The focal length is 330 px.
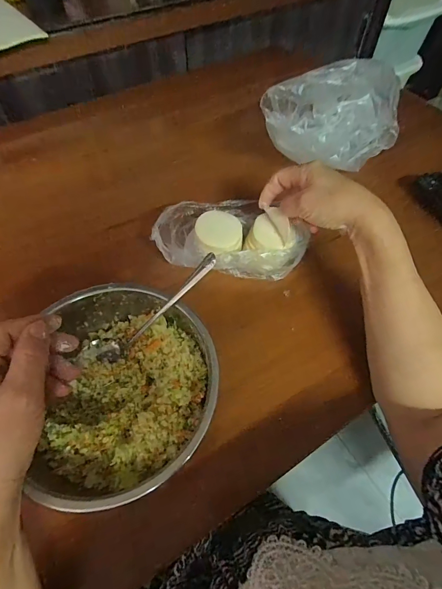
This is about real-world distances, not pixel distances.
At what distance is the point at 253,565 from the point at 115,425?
152 millimetres

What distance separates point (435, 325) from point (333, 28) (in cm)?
109.2

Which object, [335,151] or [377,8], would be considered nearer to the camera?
[335,151]

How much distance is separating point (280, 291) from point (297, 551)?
0.880ft

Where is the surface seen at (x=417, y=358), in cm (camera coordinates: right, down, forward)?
(19.0, 6.2, 32.3)

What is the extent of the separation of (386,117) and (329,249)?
0.853 ft

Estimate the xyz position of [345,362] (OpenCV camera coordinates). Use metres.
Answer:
(0.139, 0.077, 0.374)

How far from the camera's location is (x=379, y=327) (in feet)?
1.124

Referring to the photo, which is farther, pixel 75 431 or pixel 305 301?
pixel 305 301

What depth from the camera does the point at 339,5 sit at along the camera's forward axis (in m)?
0.958

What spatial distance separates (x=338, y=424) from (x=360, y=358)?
0.075 meters

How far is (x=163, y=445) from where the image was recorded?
0.274 meters

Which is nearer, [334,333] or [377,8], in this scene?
[334,333]

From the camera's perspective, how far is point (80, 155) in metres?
0.832

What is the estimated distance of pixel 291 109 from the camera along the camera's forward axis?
51.1 centimetres

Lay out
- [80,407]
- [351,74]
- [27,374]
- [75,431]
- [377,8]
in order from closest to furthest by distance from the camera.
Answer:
[27,374] → [75,431] → [80,407] → [351,74] → [377,8]

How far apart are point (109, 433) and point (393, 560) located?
0.747 ft

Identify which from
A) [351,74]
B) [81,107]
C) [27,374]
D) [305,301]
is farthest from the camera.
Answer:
[81,107]

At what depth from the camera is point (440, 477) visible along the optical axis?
0.260 metres

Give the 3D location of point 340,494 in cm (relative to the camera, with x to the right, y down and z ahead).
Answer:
(36.6, 61.2, 101.7)

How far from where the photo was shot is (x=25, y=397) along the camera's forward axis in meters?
0.214

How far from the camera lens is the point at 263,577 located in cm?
23.2

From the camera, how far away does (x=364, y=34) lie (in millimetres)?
1089
